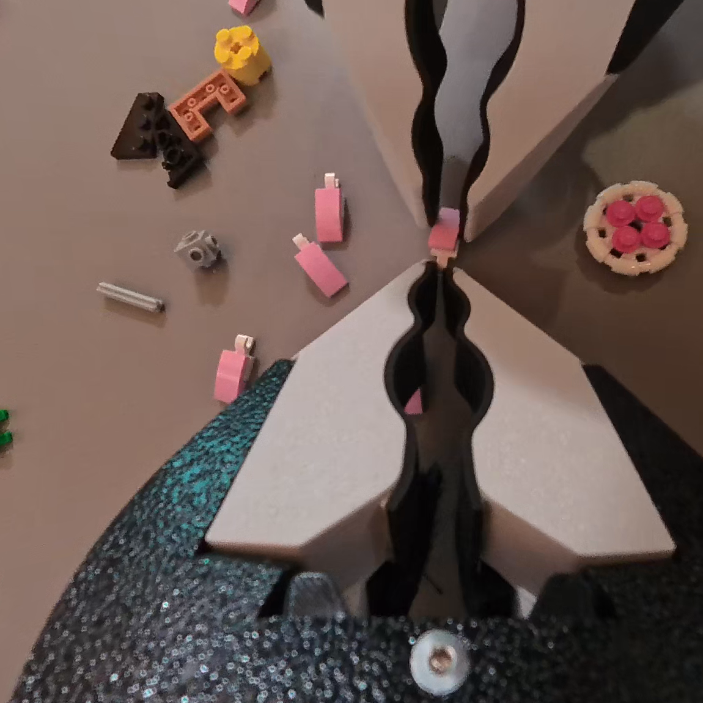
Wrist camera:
What distance separates the small pink lego slope brick at 446,235 from the camera? 5.8 inches.
Please tell me the depth of the grey studded cube at 195,249 as seen from the camera. 6.5 inches.
How far away does the grey rod at 131,297 sit from the point where this was shot? 7.0 inches.
What's the distance from my viewpoint to the yellow round brick at 241,54? 6.6 inches.
depth of the orange angled plate at 193,117 7.0 inches.
quick q: point 579,32 farther from cam than the brown wedge plate at 145,135? No.
